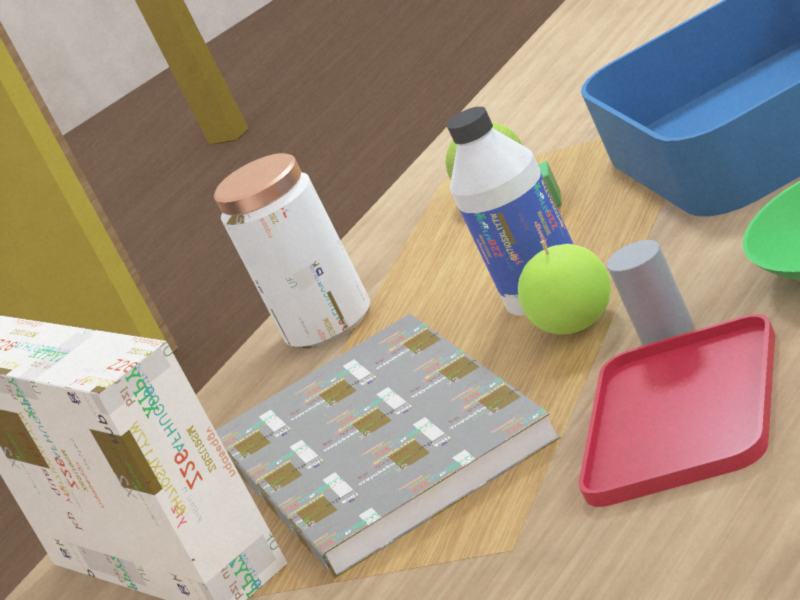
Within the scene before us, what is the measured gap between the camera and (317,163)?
4389 millimetres

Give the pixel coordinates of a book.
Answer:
[382,441]

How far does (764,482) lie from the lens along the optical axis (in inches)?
52.75

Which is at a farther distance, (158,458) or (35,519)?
(35,519)

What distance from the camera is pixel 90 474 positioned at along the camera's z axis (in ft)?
4.885

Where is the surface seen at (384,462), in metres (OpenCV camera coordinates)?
(-0.010, 0.106, 1.518)

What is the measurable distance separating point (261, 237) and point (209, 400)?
138 mm

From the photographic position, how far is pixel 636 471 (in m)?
1.406

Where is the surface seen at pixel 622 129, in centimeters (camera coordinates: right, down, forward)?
(16.7, -12.8, 174.6)

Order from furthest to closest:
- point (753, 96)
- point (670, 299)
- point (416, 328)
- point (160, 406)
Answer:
point (753, 96) > point (416, 328) > point (670, 299) > point (160, 406)

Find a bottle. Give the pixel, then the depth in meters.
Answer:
[502, 201], 1.622 meters

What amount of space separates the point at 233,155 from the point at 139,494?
3.221 metres

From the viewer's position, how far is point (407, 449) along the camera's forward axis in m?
1.520

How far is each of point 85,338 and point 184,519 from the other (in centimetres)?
13.7

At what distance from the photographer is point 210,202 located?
4.457m

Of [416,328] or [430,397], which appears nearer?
[430,397]

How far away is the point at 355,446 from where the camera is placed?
155.6 cm

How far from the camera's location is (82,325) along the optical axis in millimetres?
3602

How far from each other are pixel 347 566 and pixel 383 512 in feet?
0.133
